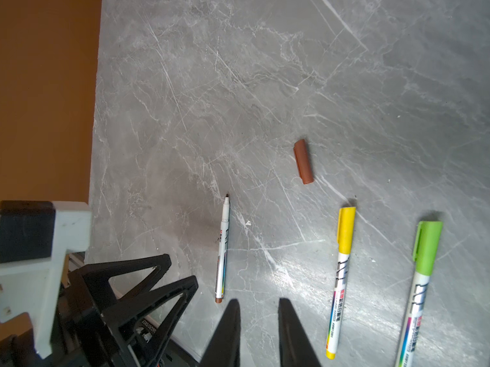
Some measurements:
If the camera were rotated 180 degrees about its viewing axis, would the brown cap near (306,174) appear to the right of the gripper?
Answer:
no
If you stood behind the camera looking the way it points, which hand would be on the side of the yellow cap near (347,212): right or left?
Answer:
right
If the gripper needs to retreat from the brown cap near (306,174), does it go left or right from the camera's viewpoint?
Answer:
left
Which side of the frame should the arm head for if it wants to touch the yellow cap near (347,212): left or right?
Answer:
right
